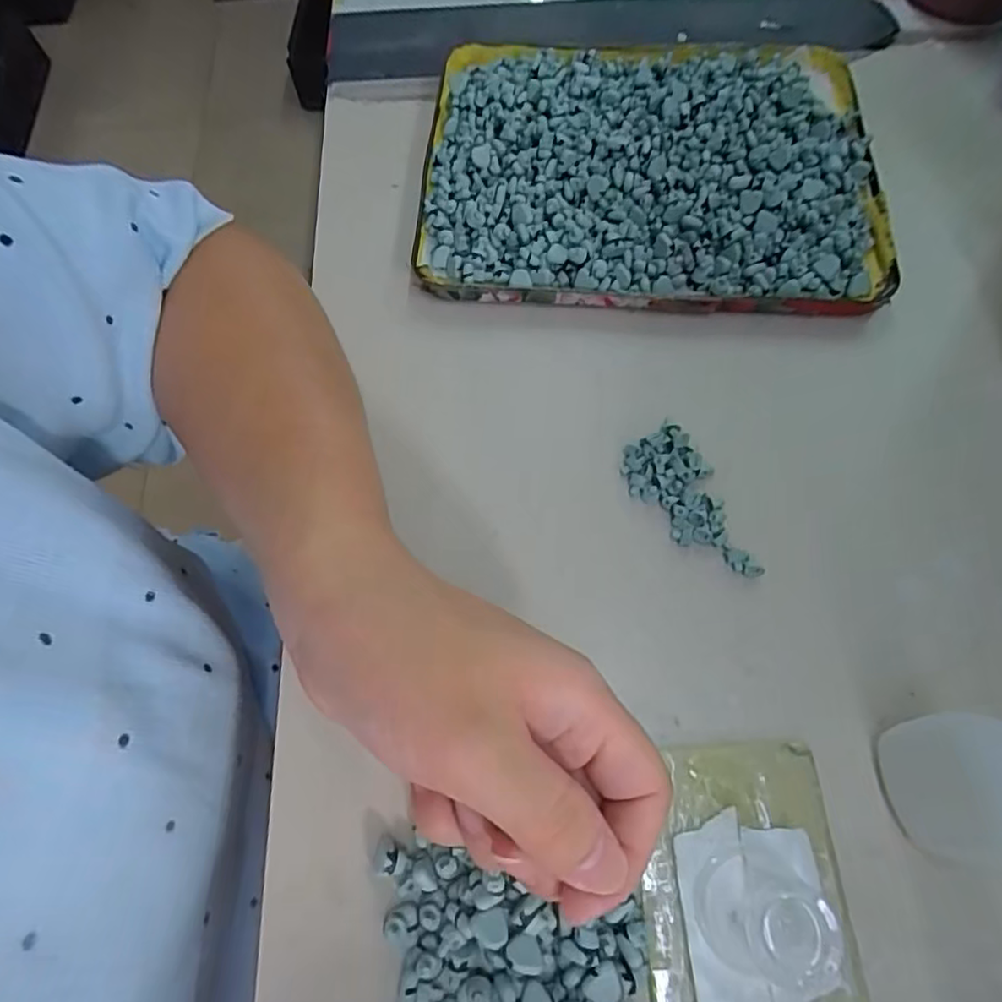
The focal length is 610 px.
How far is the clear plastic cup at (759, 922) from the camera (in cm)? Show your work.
Opposite edges: (721, 846), (829, 993)
Physical size ≈ 5.7 cm
Apparent size = √((829 - 721)² + (993 - 846)²) = 182 px
Depth = focal length × physical size / apparent size = 610 × 5.7 / 182 = 19.1 cm
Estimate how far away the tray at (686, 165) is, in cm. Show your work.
Opposite edges: (419, 198), (887, 204)
Physical size ≈ 26.3 cm
Apparent size = √((887 - 419)² + (204 - 198)²) = 468 px
Depth = focal length × physical size / apparent size = 610 × 26.3 / 468 = 34.3 cm
